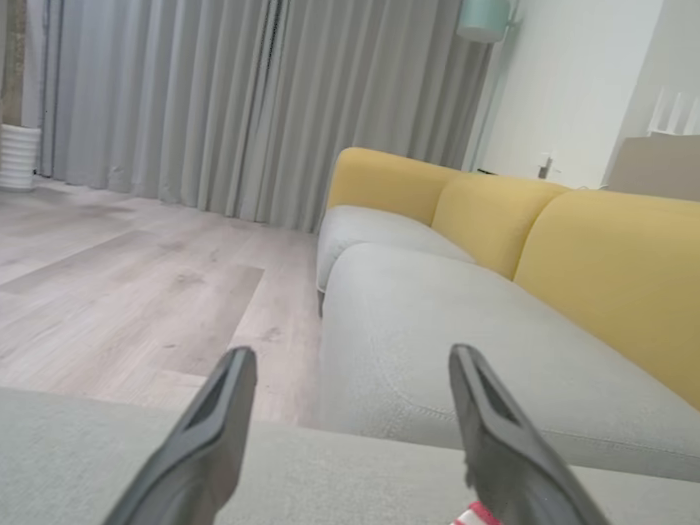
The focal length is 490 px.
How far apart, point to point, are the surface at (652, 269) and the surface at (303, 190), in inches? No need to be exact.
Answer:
112 in
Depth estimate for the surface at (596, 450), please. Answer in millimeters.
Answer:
580 mm
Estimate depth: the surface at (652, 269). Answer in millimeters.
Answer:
1020 mm
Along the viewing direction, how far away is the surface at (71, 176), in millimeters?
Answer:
3491 mm
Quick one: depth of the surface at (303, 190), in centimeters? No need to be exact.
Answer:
364 cm
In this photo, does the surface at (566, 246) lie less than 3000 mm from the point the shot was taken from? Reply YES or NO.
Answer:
YES
